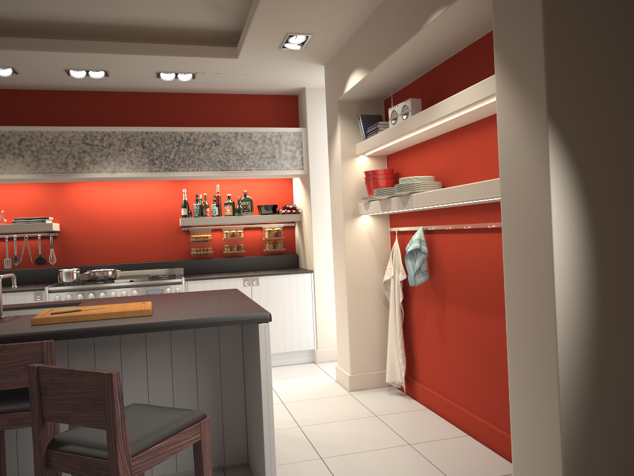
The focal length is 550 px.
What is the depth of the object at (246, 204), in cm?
644.3
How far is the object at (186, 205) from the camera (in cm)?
616.1
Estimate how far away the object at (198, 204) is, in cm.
617.5
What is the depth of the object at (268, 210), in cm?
651.9
